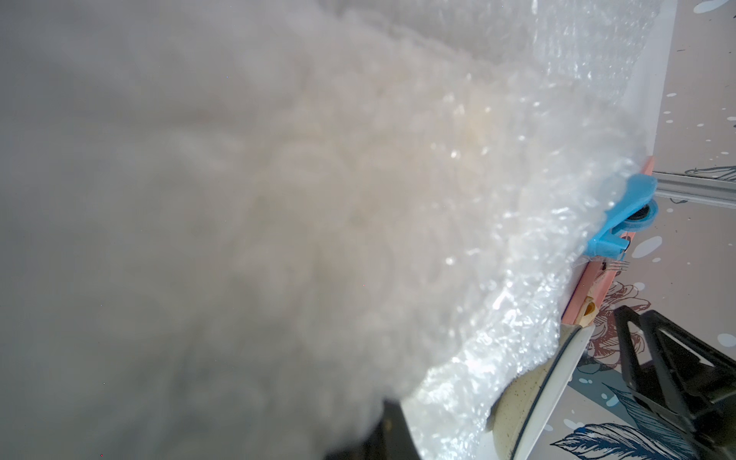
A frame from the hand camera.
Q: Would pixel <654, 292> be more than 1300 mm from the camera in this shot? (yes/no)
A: no
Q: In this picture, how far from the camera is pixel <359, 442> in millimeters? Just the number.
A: 61
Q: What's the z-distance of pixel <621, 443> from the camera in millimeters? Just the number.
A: 563
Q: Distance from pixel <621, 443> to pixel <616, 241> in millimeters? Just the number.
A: 583
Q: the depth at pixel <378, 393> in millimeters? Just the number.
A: 75
